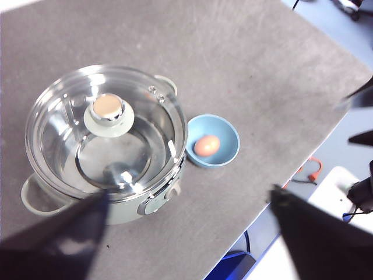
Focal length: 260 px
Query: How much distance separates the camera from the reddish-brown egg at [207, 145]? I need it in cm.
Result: roughly 53.9 cm
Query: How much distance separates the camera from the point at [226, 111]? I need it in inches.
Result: roughly 25.5 in
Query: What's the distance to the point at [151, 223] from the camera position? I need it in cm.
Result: roughly 48.9 cm
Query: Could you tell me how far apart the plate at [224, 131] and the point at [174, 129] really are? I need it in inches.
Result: roughly 5.9 in
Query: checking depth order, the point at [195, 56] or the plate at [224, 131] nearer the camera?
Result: the plate at [224, 131]
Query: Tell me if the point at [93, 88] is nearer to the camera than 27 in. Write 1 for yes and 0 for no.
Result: 1
